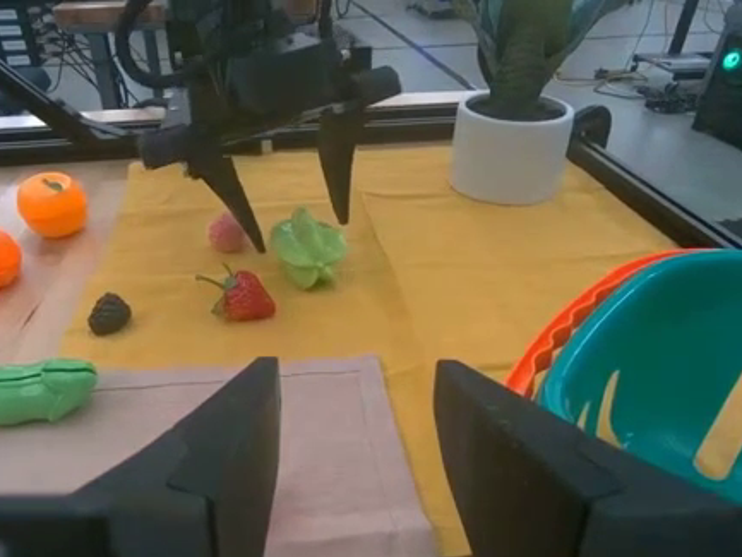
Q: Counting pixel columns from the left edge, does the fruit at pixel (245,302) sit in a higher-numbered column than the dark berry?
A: yes
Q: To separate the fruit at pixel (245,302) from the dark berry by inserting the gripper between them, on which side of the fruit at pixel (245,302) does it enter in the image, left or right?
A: left
